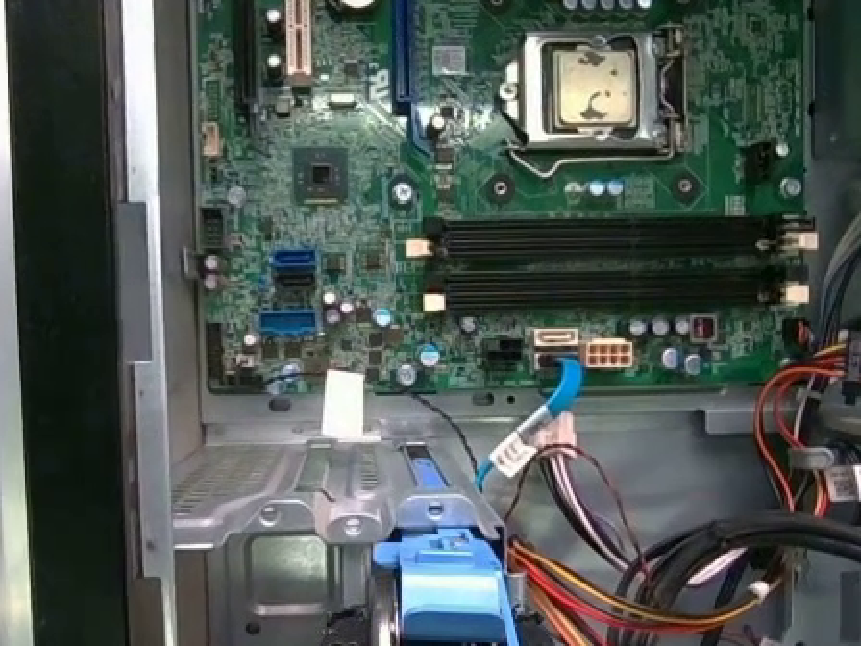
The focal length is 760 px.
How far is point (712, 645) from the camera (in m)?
0.31
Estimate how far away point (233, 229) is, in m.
0.30
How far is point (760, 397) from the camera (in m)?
0.29
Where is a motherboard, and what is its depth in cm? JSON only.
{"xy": [502, 114], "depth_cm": 30.0}
